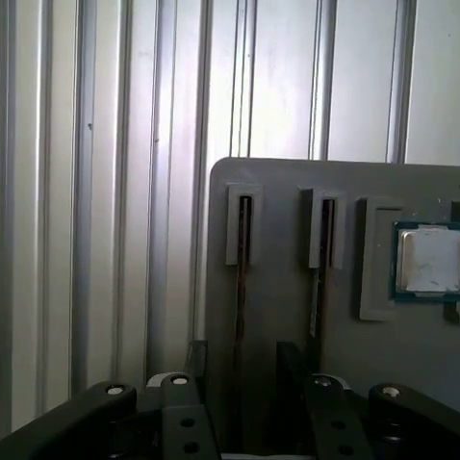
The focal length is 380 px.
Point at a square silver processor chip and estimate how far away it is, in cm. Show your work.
Position in the image: (432, 250)
Opposite edges: (430, 295), (433, 225)
Size in pixels = √((433 - 430)² + (295 - 225)²) = 70 px
Physical size ≈ 3.3 cm
Distance = focal length × physical size / size in pixels = 380 × 3.3 / 70 = 17.9 cm
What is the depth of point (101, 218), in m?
0.194
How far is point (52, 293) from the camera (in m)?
0.197
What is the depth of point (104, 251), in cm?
19.5
